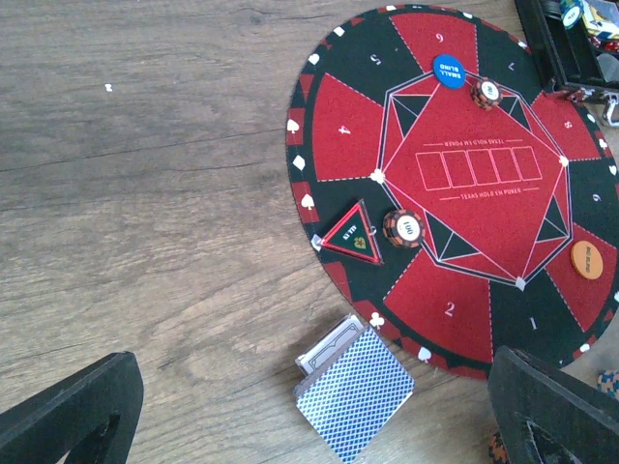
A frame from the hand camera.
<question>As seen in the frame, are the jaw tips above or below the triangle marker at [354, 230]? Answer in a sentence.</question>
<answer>The jaw tips appear below the triangle marker at [354, 230] in the frame.</answer>
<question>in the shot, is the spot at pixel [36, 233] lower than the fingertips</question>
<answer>No.</answer>
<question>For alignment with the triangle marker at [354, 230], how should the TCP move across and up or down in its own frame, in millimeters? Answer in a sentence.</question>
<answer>The gripper should go 40 millimetres to the right and 83 millimetres down.</answer>
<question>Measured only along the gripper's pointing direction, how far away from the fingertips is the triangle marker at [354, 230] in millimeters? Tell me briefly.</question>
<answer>Still 274 millimetres.</answer>
